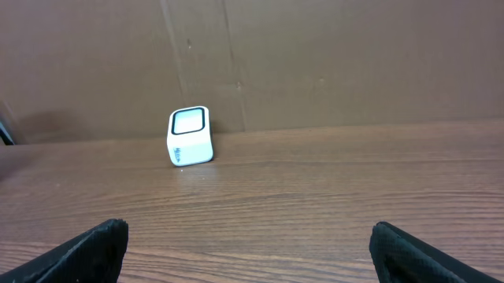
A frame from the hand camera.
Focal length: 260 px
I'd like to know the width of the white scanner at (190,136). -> 0.089 m
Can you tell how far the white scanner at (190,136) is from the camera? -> 0.506 m
